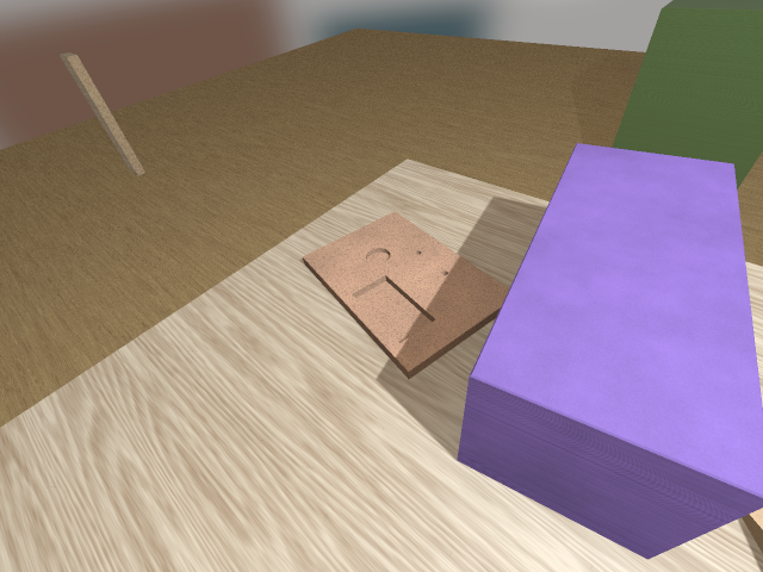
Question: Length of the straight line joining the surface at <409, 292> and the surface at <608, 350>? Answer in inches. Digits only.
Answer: 7

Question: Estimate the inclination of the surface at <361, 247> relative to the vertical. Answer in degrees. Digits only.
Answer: 89

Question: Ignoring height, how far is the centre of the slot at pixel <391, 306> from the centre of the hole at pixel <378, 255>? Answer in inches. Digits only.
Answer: 3

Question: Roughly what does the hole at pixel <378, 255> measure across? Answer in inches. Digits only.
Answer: 1

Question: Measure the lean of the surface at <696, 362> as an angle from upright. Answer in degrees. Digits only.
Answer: 90

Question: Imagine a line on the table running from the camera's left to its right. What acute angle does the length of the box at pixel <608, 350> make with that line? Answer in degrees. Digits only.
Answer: 60

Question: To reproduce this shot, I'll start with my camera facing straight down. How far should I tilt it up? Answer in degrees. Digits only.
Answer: 45

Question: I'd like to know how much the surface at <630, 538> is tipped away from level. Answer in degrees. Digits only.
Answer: 90

